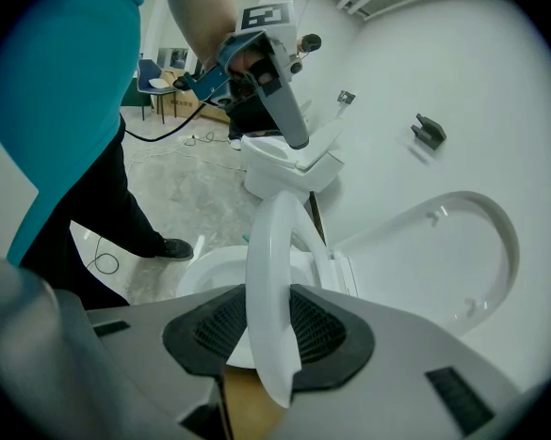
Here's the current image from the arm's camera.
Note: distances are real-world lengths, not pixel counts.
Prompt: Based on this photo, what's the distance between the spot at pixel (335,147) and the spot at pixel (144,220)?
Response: About 114.3 cm, straight-line.

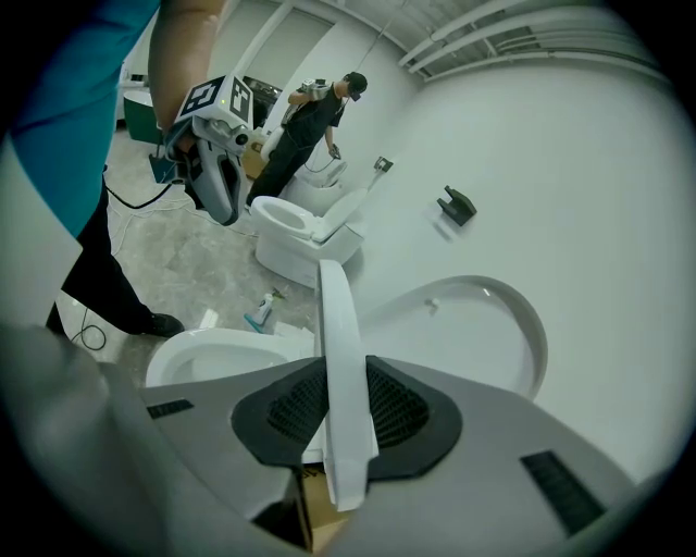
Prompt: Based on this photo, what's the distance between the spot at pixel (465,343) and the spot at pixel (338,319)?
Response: About 32.2 cm, straight-line.

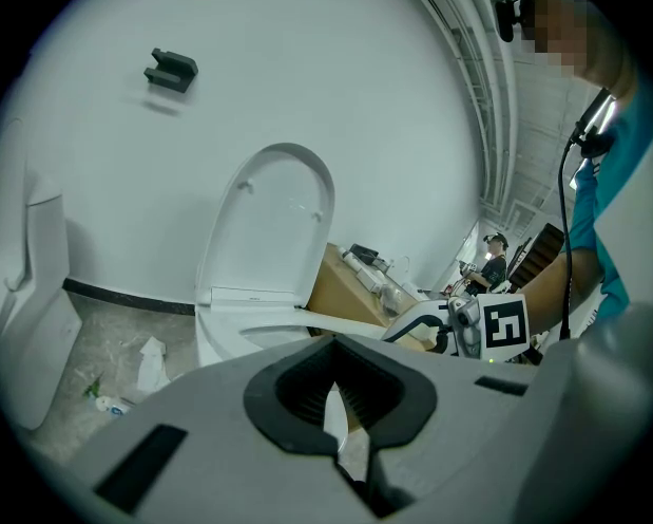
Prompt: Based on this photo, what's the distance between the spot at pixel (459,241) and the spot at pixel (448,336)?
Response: About 345.4 cm, straight-line.

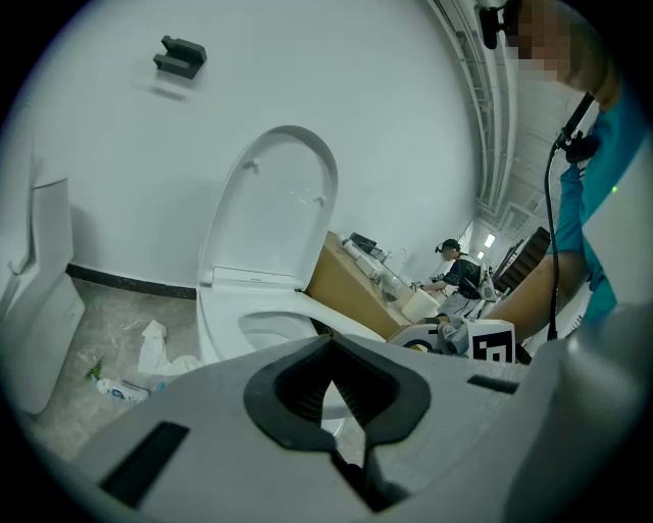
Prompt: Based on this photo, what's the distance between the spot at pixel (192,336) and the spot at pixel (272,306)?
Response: About 55.8 cm, straight-line.

